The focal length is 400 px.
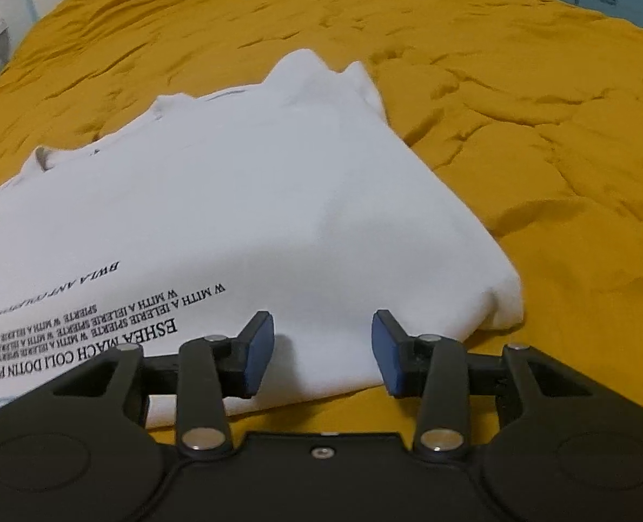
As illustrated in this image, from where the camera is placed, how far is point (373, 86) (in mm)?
283

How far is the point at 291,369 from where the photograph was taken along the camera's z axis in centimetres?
14.4

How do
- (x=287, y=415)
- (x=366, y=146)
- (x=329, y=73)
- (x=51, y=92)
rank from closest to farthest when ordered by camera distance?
1. (x=287, y=415)
2. (x=366, y=146)
3. (x=329, y=73)
4. (x=51, y=92)

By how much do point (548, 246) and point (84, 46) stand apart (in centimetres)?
124.7

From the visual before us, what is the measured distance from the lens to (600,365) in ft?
0.383

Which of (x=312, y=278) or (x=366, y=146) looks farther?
(x=366, y=146)

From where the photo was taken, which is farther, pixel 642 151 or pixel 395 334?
pixel 642 151

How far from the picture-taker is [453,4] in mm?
454

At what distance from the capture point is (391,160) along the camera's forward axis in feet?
0.651

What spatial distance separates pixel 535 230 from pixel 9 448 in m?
0.197

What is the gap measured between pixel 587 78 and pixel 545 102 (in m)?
0.070

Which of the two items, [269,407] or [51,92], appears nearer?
[269,407]

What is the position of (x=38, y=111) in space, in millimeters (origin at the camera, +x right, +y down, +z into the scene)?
(-541, -273, 586)

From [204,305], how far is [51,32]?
4.366 feet

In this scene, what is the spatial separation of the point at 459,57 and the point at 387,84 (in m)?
0.084

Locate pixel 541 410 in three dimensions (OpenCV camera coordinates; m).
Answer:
(0.039, 0.028, 0.061)

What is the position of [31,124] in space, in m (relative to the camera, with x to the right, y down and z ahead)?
(-0.504, -0.225, 0.531)

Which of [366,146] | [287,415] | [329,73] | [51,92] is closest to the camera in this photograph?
[287,415]

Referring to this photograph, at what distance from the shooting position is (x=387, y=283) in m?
0.155

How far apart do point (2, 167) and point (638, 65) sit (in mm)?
756

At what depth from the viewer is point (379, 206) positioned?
0.179 m

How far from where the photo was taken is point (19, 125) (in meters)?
0.559

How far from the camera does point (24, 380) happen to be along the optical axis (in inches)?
6.34
